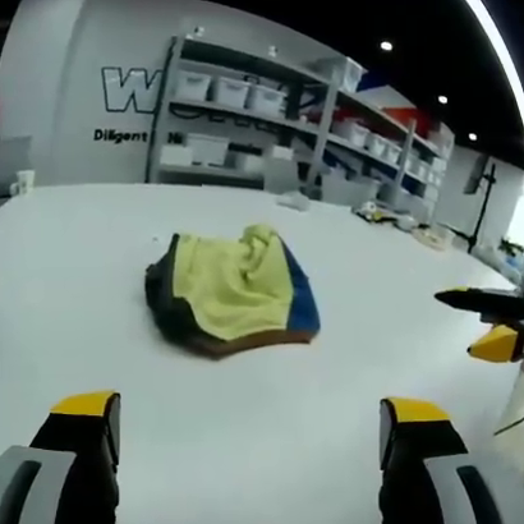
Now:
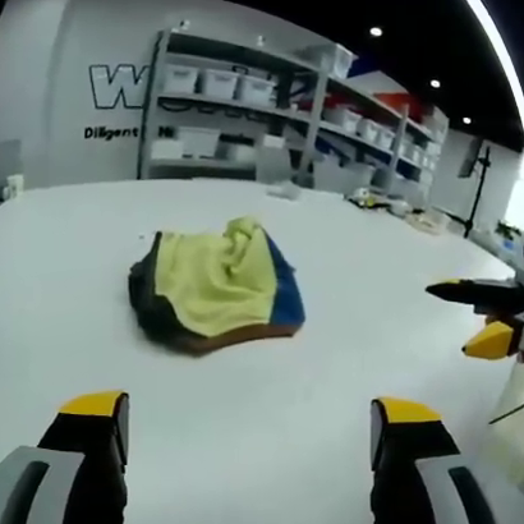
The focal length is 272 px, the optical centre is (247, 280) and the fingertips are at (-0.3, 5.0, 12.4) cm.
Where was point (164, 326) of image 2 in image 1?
[181, 328]
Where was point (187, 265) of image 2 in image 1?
[204, 268]
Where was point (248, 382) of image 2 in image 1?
[266, 386]
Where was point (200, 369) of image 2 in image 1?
[216, 372]
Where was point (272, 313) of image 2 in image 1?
[289, 320]
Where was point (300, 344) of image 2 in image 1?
[315, 351]
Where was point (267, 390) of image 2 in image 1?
[285, 394]
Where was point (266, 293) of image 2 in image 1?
[282, 299]
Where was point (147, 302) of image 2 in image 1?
[166, 303]
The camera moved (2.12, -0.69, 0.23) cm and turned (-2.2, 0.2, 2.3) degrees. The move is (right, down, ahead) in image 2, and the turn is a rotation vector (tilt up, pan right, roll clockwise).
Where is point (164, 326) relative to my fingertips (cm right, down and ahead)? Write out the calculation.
Same point in image 1: (181, 328)
Lens distortion: too large to triangulate
Depth: about 29.3 cm
Right of the camera: about -9.4 cm
Down from the camera: about 5.2 cm
From the fingertips = (right, down, depth) - fingertips = (-9.4, 5.2, 29.3) - (-0.3, 5.0, 12.4) = (-9.1, 0.2, 16.9) cm
Between the fingers? no
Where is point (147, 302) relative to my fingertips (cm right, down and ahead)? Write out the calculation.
Same point in image 1: (166, 303)
Lens distortion: too large to triangulate
Depth: about 29.7 cm
Right of the camera: about -11.5 cm
Down from the camera: about 2.5 cm
From the fingertips = (right, down, depth) - fingertips = (-11.5, 2.5, 29.7) - (-0.3, 5.0, 12.4) = (-11.2, -2.5, 17.3) cm
Between the fingers? no
